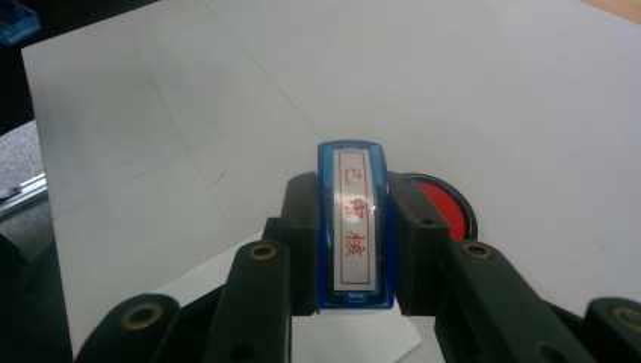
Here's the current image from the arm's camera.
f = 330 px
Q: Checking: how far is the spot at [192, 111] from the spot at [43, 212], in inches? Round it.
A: 44
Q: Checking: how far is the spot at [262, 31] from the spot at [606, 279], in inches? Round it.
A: 13
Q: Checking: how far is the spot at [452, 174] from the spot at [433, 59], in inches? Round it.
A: 5
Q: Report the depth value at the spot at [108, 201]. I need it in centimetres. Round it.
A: 24
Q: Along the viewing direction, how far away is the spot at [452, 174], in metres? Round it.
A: 0.23
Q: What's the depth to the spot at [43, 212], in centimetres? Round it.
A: 106
